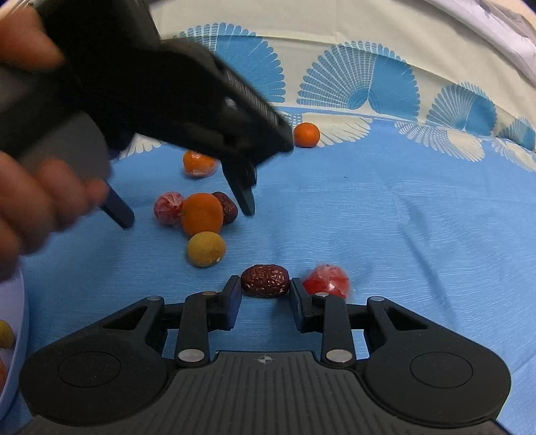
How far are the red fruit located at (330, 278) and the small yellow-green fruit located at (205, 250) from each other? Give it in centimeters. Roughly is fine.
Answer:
The distance is about 9 cm.
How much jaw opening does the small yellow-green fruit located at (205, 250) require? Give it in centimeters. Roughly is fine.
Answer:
Approximately 3 cm.
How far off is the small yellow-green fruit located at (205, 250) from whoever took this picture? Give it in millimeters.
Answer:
173 mm or so.
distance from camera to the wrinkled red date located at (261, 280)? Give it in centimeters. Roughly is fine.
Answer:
It's roughly 14 cm from the lens.
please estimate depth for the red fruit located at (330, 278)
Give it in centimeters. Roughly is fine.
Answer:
Depth: 15 cm.
